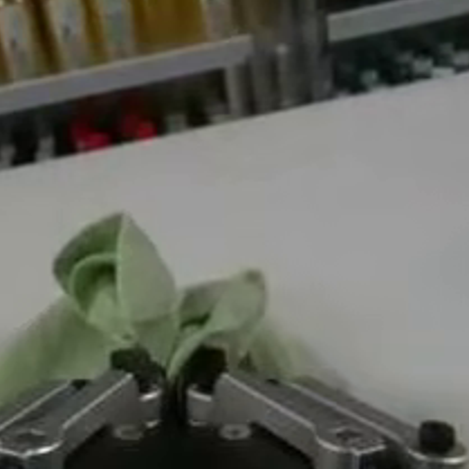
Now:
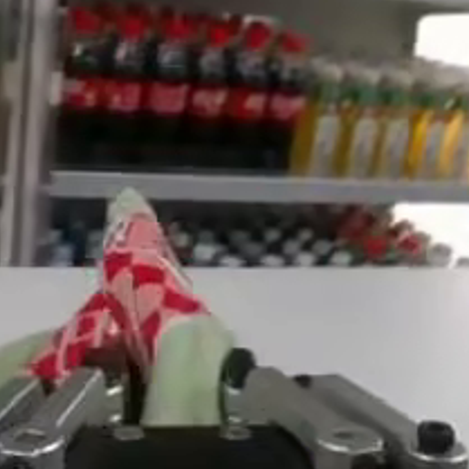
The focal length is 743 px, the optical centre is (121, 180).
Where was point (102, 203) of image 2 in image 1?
[365, 42]
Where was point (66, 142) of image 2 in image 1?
out of view
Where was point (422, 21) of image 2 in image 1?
out of view
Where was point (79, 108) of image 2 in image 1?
out of view
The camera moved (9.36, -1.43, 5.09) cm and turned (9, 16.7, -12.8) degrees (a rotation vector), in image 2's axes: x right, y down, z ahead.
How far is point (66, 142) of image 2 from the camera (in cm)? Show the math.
Same point in image 1: out of view, so can't triangulate
Depth ≈ 112.9 cm
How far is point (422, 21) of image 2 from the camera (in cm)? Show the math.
Same point in image 1: out of view, so can't triangulate
Depth ≈ 166.6 cm
